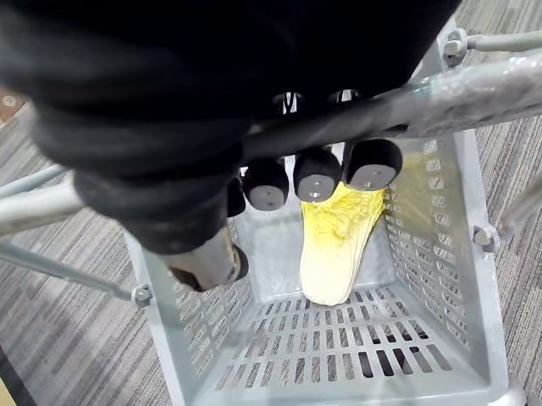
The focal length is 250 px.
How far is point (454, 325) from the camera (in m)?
0.20
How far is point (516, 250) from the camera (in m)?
0.53
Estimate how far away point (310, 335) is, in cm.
27.5
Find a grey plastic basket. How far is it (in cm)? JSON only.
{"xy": [415, 337], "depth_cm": 23.4}
